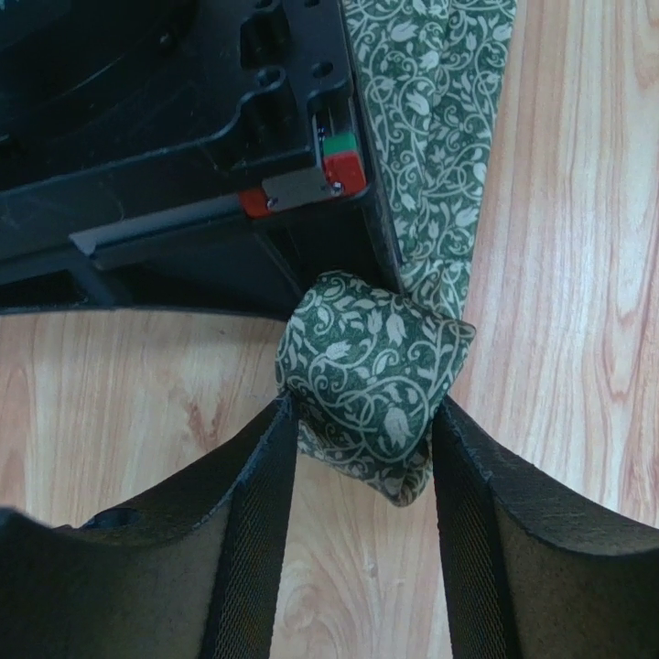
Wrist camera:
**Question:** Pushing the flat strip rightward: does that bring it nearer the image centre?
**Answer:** No.

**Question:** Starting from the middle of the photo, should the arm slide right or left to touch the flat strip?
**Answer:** Right.

